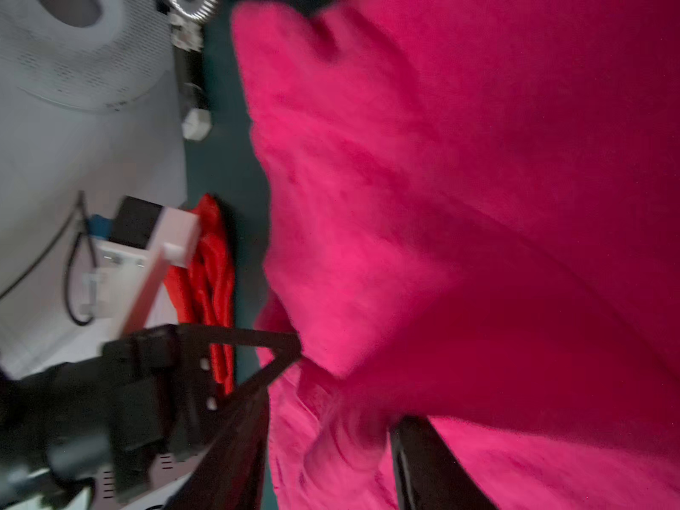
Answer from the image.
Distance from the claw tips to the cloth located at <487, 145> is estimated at 10.3 centimeters.
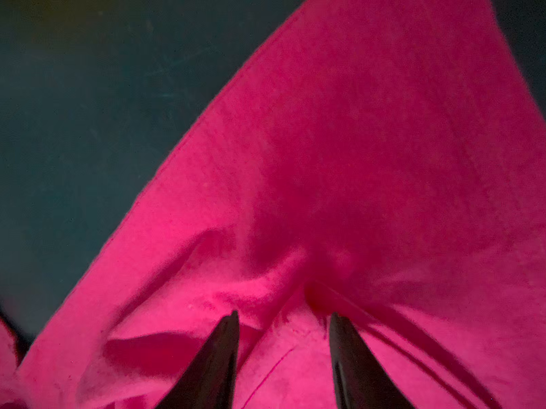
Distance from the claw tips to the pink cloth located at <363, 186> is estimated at 6.7 centimeters.
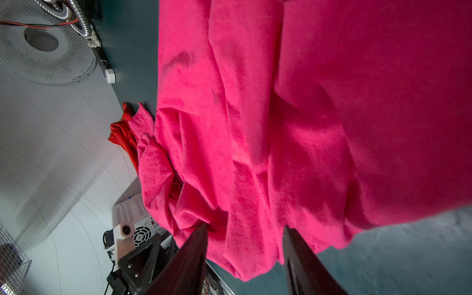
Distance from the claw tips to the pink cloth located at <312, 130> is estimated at 7.3 centimeters.
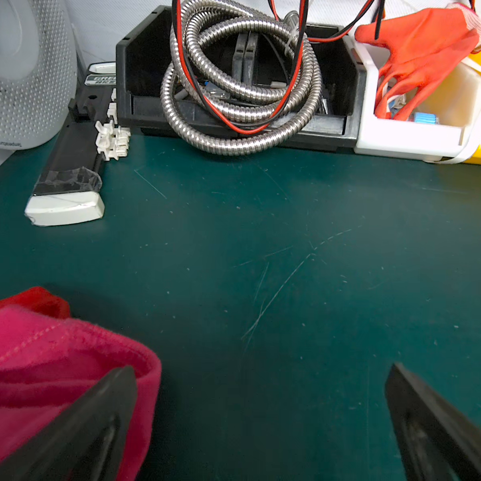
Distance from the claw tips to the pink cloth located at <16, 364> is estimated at 11.0 centimeters.
